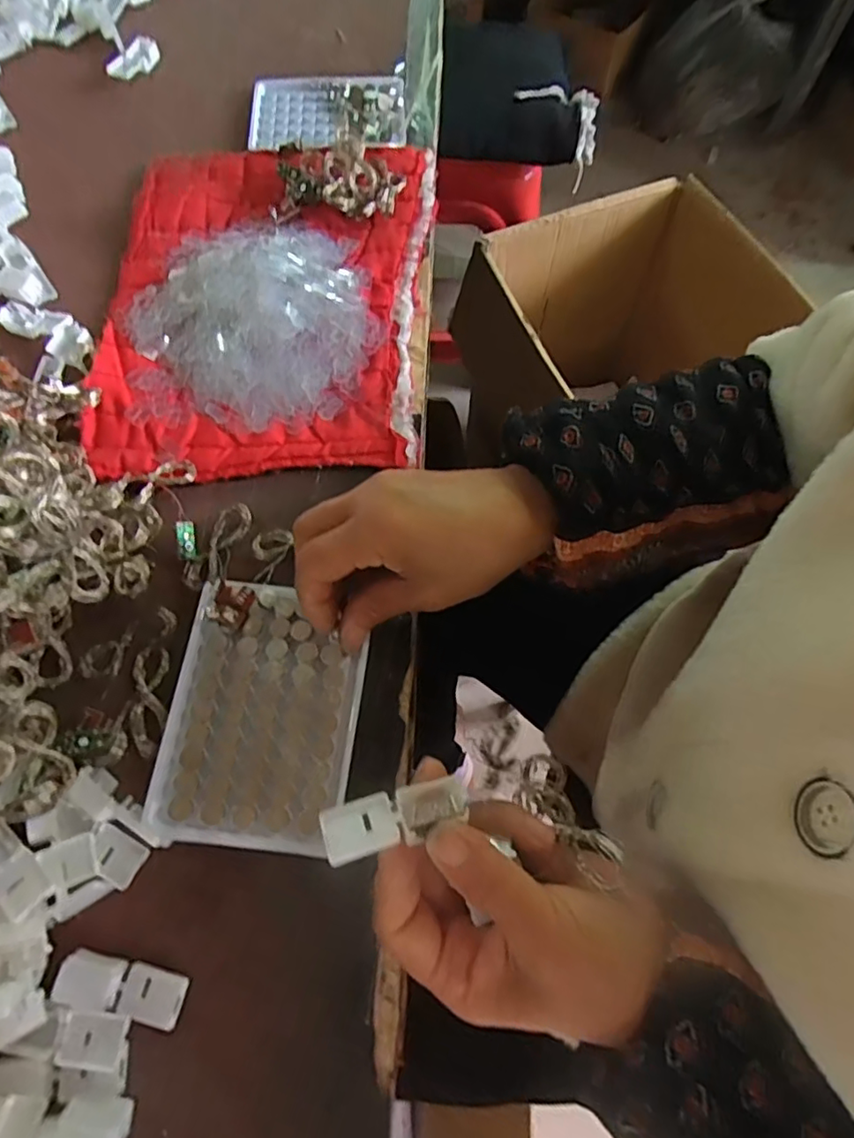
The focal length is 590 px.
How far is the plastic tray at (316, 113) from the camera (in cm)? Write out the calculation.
Edge pixels: (250, 115), (403, 110)
Real size ≈ 13.2 cm
Apparent size = √((403 − 250)² + (115 − 110)²) = 153 px
Distance from the camera = focal length × real size / apparent size = 590 × 13.2 / 153 = 50.9 cm
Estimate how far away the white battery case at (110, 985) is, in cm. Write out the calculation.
Edge pixels: (56, 975), (183, 1005)
Real size ≈ 5.8 cm
Apparent size = √((183 − 56)² + (1005 − 975)²) = 130 px
Distance from the camera = focal length × real size / apparent size = 590 × 5.8 / 130 = 26.3 cm
